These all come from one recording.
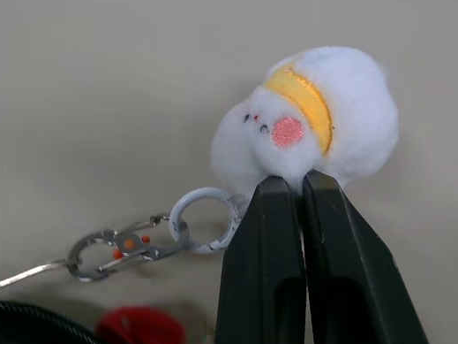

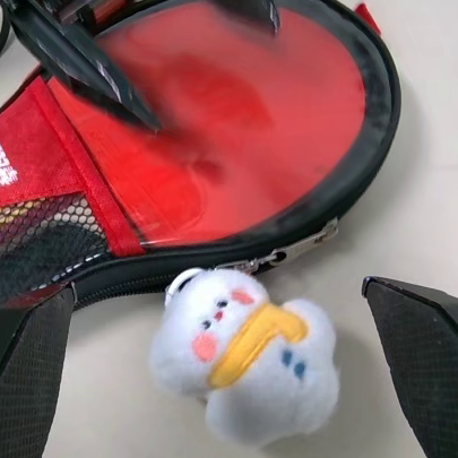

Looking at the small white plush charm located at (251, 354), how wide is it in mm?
61mm
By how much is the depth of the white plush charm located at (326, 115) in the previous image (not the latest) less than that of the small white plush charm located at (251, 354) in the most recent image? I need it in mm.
38mm
